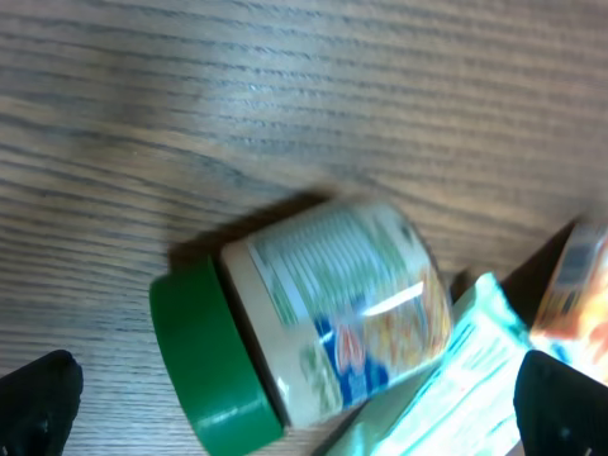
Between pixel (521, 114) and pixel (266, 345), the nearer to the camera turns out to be pixel (266, 345).
